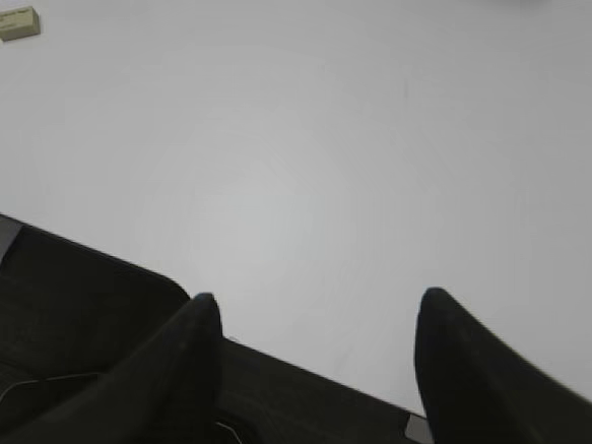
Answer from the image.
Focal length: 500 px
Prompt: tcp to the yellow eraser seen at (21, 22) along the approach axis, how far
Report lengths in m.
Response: 0.346 metres

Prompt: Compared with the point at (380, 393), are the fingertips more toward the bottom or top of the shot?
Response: top

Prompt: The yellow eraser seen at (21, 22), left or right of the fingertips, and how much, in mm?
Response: left: 237 millimetres

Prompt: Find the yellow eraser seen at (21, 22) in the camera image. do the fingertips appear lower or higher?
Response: lower

